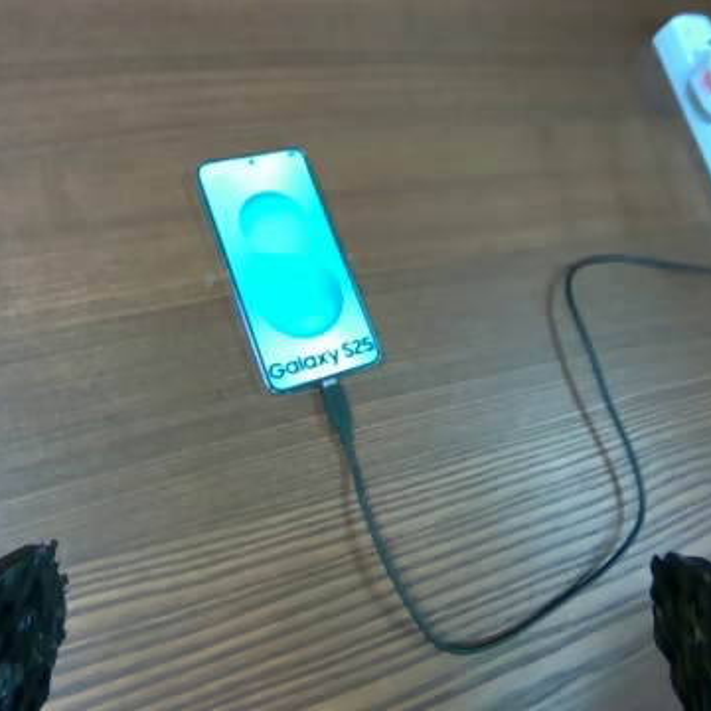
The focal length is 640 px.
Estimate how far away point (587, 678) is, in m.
0.37
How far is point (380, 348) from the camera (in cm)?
38.3
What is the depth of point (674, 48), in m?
0.54
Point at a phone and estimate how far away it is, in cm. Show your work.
Location: (307, 322)
Endpoints: (248, 157), (327, 378)
Size in the image = √((327 - 248)² + (378 - 157)²) = 235 px
True size ≈ 14.3 cm
Distance = focal length · true size / size in the image = 640 · 14.3 / 235 = 38.9 cm
